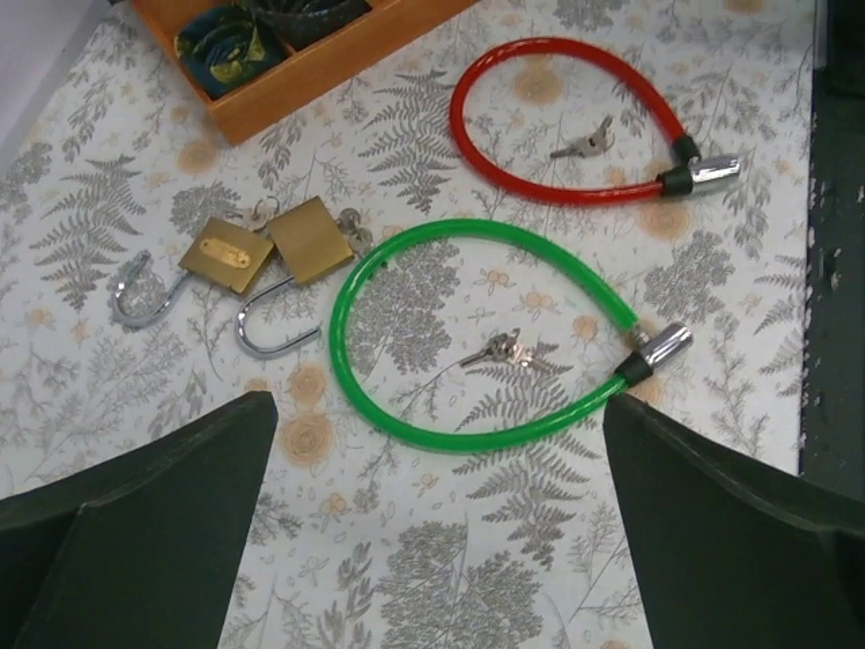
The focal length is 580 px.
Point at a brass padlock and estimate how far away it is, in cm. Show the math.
Position in the image: (227, 256)
Edges: (215, 282), (239, 227)
Apparent span = sqrt((239 - 215)^2 + (282 - 227)^2) = 60 px
Actual span: about 4.9 cm
Depth = focal length * actual span / apparent span = 580 * 4.9 / 60 = 47.4 cm
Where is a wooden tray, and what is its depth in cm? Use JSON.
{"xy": [319, 66], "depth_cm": 51.6}
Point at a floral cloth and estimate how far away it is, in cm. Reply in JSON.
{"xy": [418, 548], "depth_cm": 38.7}
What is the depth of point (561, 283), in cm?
45.1
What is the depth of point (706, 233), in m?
0.457
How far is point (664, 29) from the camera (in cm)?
53.9
